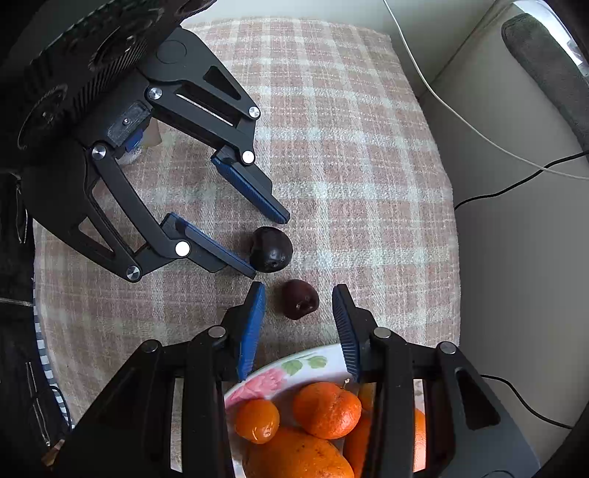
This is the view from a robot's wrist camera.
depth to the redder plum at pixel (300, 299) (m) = 0.12
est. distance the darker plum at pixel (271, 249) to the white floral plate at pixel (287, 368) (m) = 0.07
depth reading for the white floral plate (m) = 0.10
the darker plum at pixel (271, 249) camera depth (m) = 0.12
